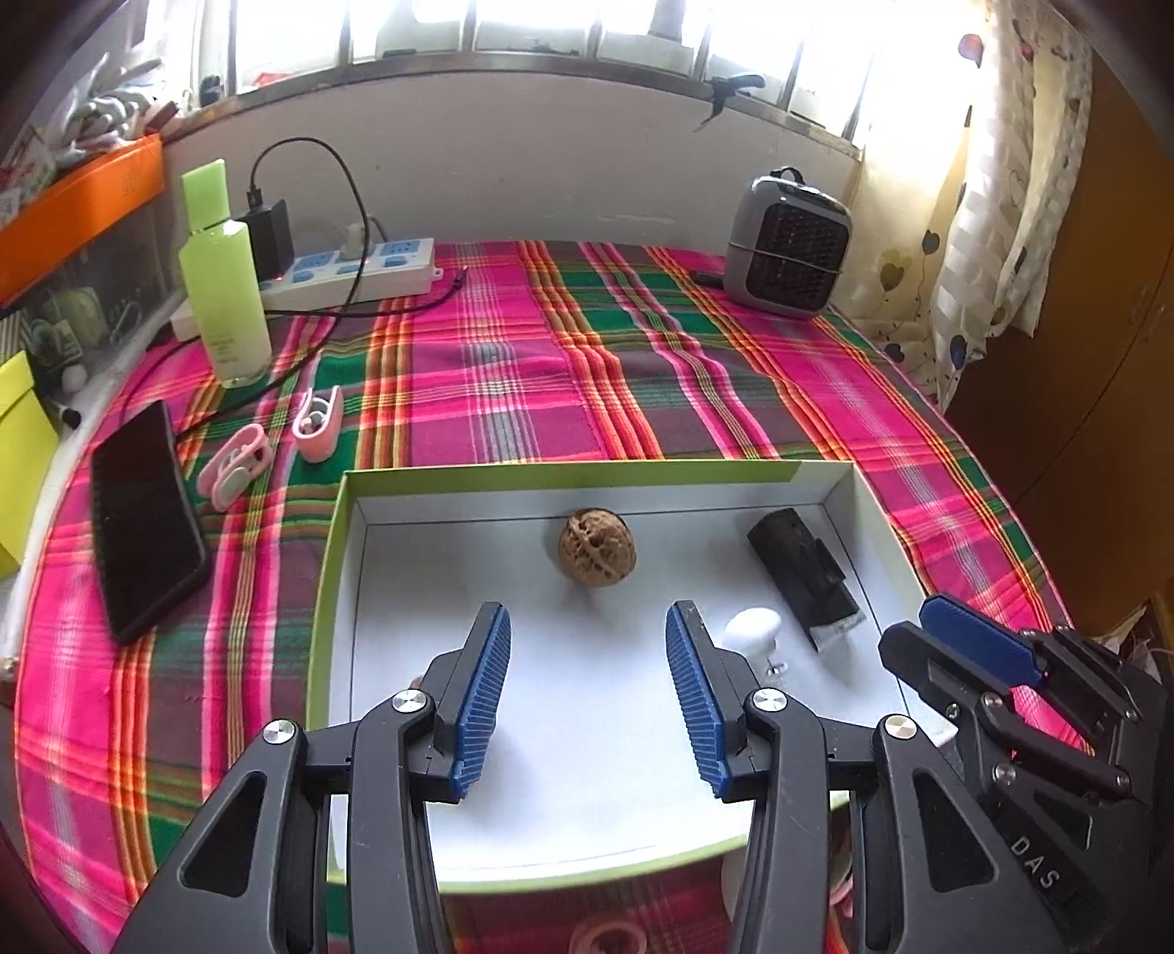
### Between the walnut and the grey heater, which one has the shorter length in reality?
The walnut.

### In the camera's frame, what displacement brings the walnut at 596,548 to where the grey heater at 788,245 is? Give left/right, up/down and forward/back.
Right 17.7 centimetres; up 24.5 centimetres; forward 16.3 centimetres.

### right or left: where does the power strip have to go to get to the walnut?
Right.

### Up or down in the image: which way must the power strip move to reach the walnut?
Down.

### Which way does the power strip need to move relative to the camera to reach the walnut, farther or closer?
Closer.

